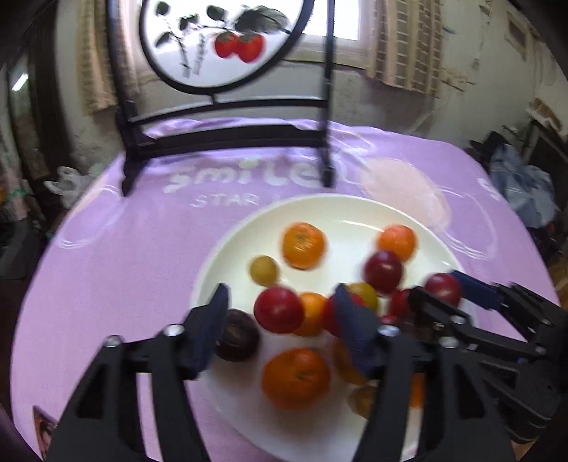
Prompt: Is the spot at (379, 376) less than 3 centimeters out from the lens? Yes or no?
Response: No

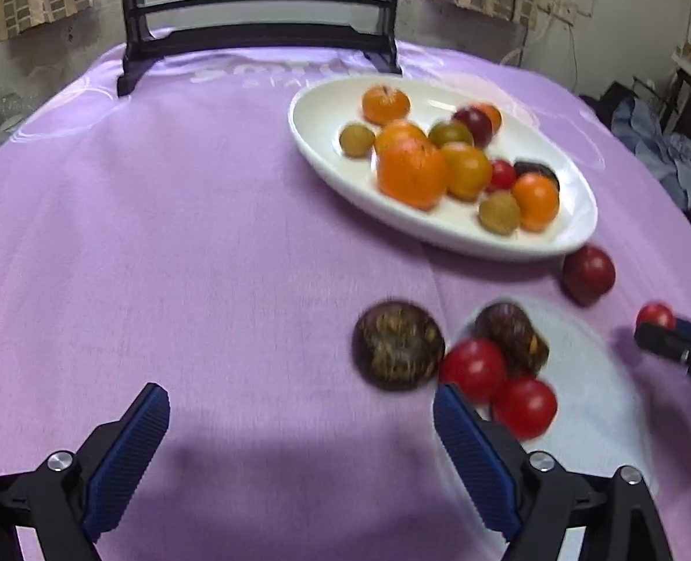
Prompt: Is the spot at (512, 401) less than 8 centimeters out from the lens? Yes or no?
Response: No

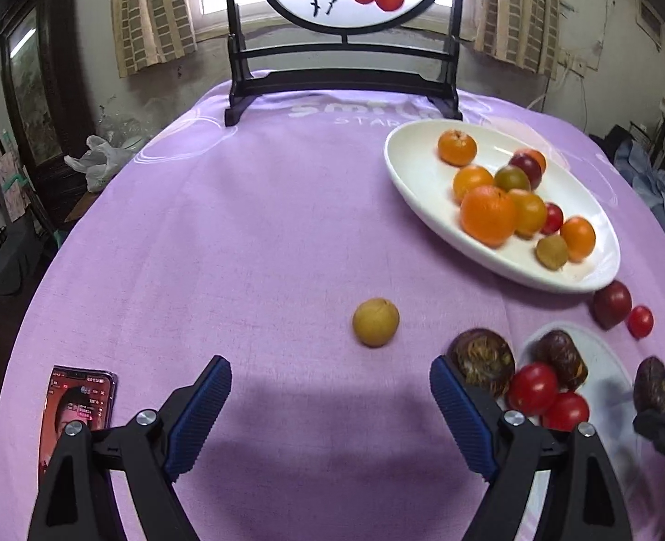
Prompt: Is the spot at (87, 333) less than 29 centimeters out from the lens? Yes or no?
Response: Yes

